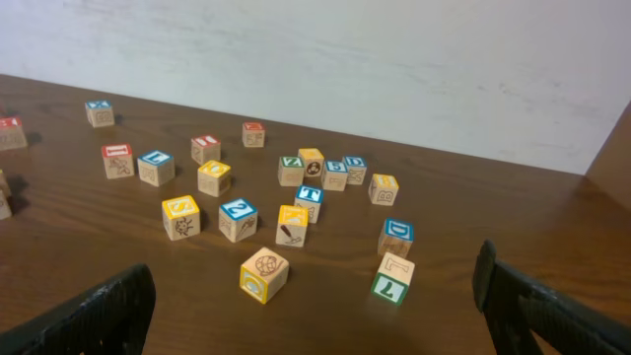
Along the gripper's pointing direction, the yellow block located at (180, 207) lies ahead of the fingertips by 203 millimeters.
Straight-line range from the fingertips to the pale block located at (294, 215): 242 millimeters.
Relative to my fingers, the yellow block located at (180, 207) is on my left.
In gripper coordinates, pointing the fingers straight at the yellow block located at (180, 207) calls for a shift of 132 millimeters left and 89 millimeters down.
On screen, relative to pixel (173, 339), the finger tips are higher.
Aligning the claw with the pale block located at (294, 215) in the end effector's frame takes 21 millimeters left and 106 millimeters down.
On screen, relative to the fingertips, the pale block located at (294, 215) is higher.
